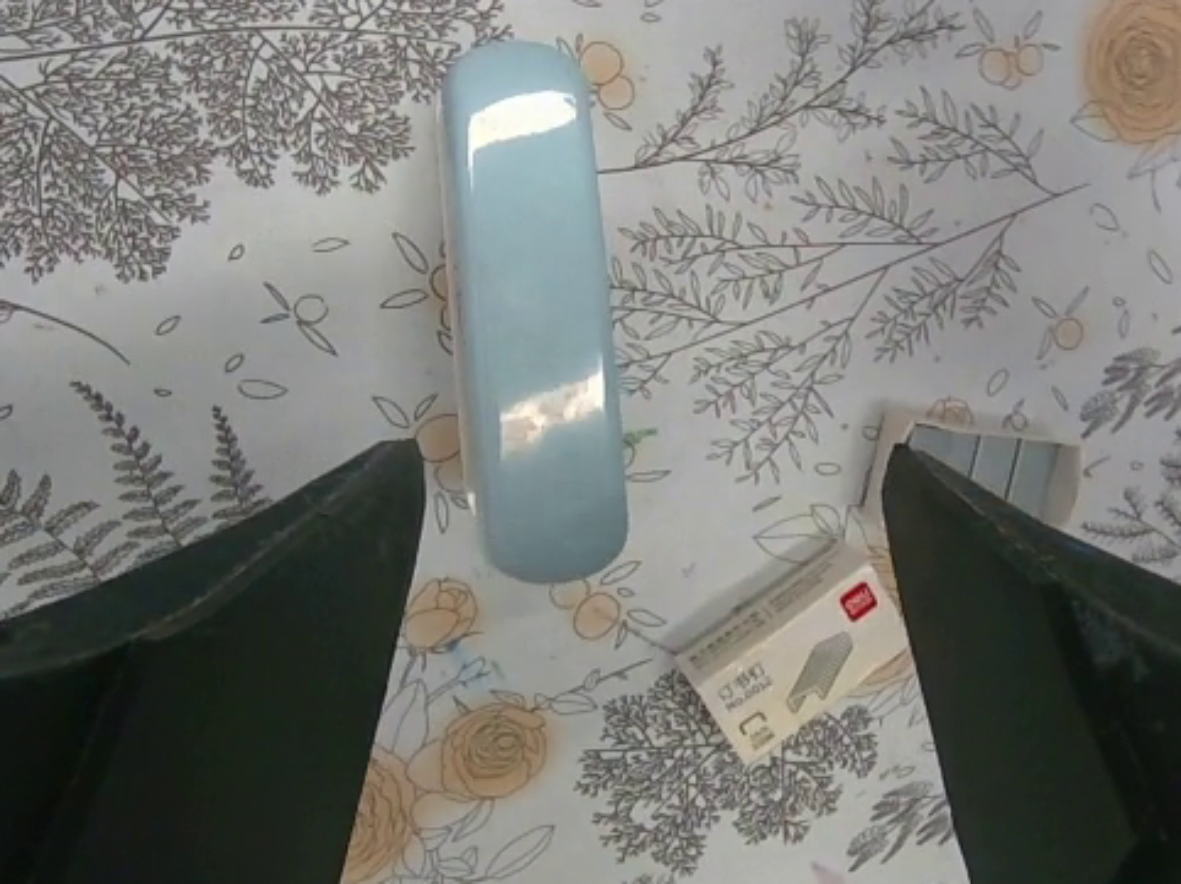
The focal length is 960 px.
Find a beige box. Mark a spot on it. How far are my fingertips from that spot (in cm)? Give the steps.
Where the fingertips would meet: at (653, 468), depth ≈ 14.9 cm
Beige box: at (782, 659), depth ≈ 23.9 cm
Forward = object depth - fingertip depth = 23.9 - 14.9 = 9.0 cm
Right of the fingertips ≈ 3.1 cm
Down from the fingertips ≈ 5.9 cm
Straight-line distance = √(forward² + right² + down²) = √(9.0² + 3.1² + 5.9²) = 11.2 cm
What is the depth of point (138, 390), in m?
0.206
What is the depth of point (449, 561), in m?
0.231
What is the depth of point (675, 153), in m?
0.230
